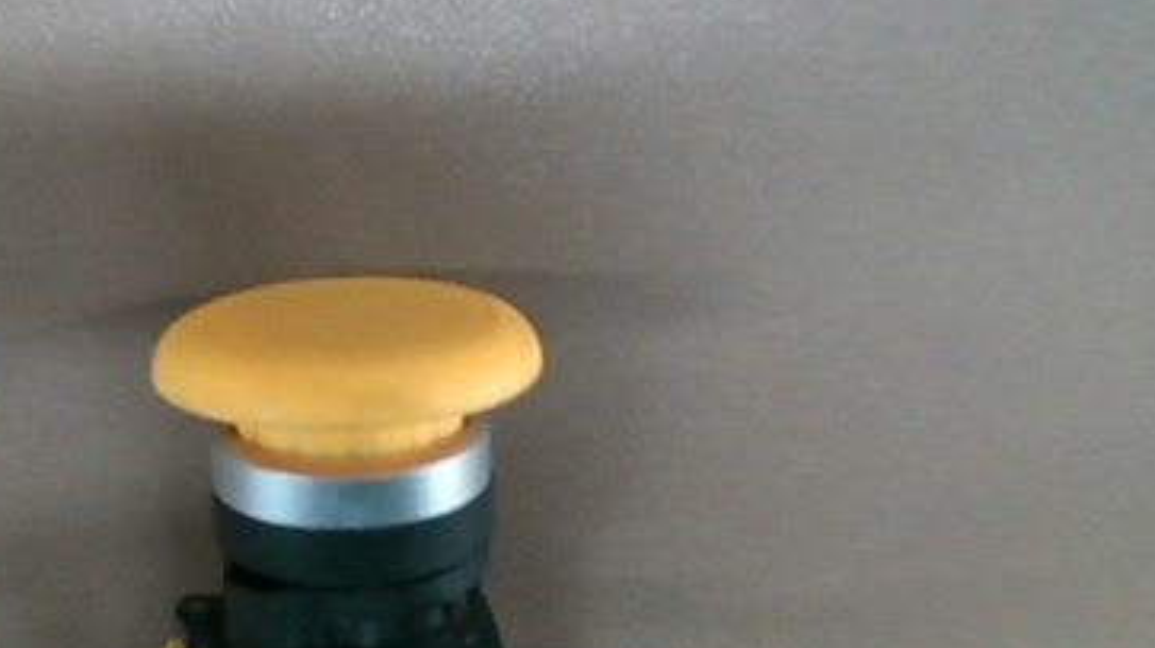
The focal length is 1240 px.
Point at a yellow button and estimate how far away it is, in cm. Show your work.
Position in the image: (333, 371)
Edges: (154, 373), (537, 373)
Size in the image = 537 - 154 = 383 px
Physical size: about 4.0 cm
Depth = focal length * physical size / size in the image = 1240 * 4.0 / 383 = 13.0 cm
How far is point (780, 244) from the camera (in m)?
0.145
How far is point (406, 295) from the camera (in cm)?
13.8
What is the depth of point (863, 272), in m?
0.146
